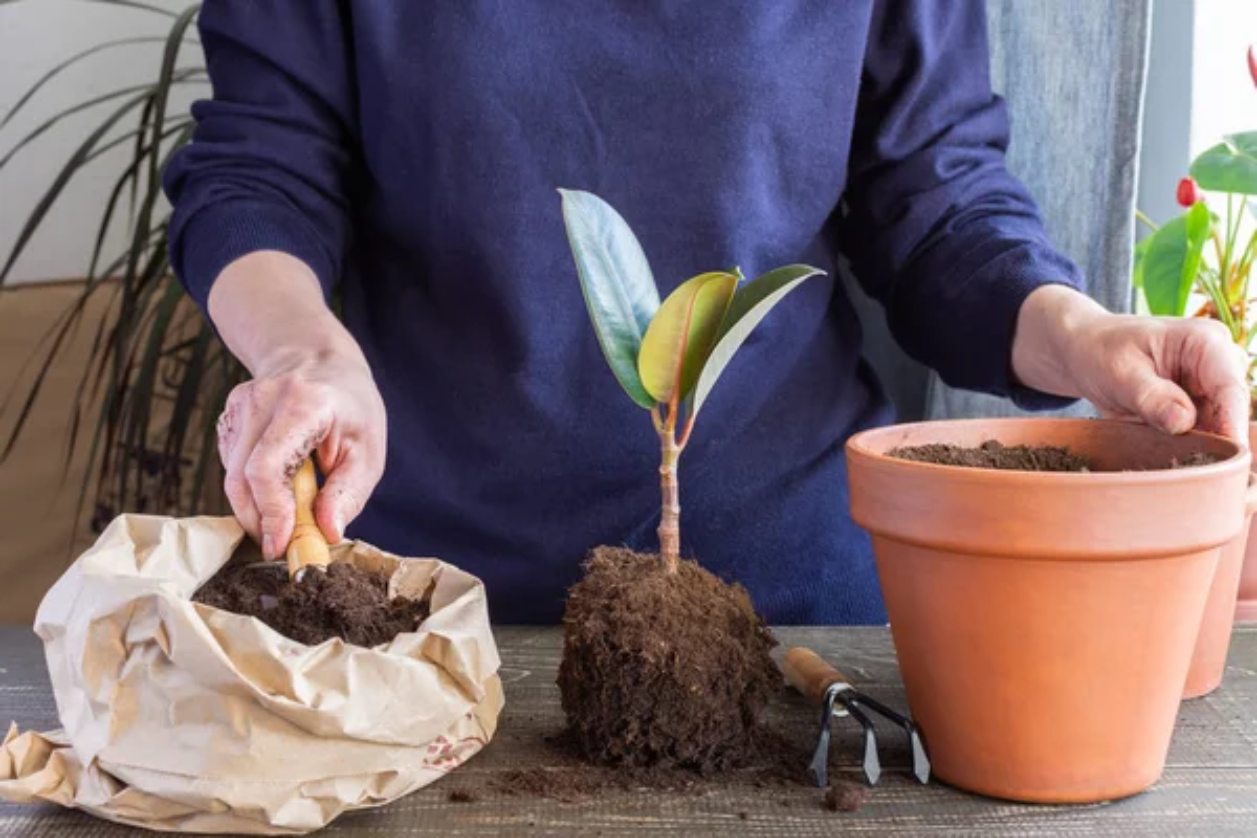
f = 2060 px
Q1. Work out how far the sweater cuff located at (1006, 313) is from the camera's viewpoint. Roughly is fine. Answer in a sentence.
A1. Relative to the camera, the sweater cuff located at (1006, 313) sits at a depth of 130 centimeters.

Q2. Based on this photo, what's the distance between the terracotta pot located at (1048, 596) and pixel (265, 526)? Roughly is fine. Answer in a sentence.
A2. The distance separating the terracotta pot located at (1048, 596) and pixel (265, 526) is roughly 40 centimeters.

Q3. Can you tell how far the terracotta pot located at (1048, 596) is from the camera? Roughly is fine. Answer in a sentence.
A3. From the lens, the terracotta pot located at (1048, 596) is about 98 centimeters away.

